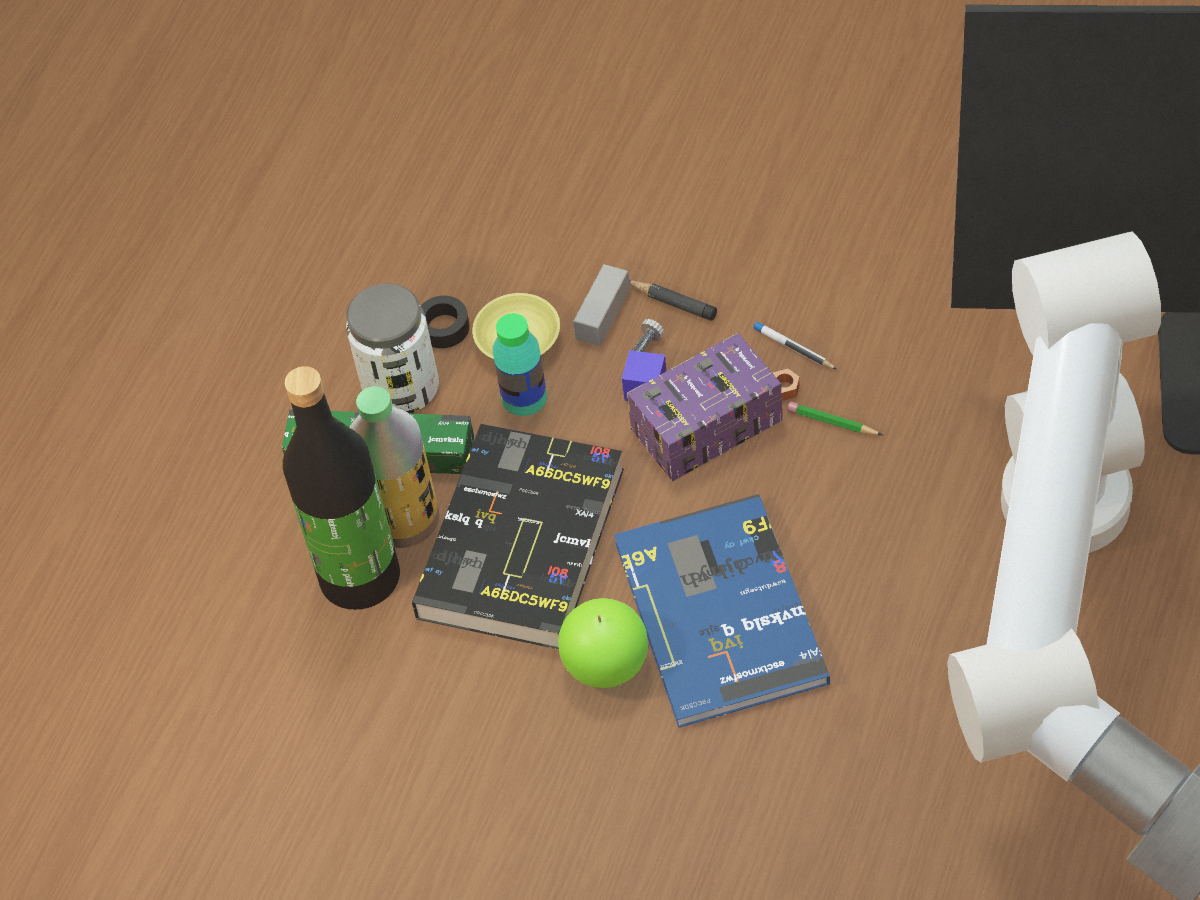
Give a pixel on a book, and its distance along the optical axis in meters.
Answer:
[519, 536], 2.361 meters

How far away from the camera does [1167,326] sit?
246.4cm

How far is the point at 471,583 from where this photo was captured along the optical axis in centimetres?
233.6

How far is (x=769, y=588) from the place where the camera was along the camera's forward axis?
2.325 m

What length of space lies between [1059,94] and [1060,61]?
0.039 m

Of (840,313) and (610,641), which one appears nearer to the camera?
(610,641)

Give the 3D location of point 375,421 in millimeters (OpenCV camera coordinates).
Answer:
(-198, -25, 2269)

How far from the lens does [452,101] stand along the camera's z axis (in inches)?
107.20

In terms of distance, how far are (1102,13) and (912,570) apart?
55.5 cm

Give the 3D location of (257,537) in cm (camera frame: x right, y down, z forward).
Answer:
(-32.2, 8.2, 242.0)

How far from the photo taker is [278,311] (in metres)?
2.577

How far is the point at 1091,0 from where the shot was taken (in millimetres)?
2732

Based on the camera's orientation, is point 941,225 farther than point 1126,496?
Yes

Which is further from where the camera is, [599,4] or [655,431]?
[599,4]

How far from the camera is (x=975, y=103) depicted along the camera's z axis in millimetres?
2145

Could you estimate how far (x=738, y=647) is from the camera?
7.519 ft

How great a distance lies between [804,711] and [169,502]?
2.114 feet

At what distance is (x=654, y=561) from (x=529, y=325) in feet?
1.029
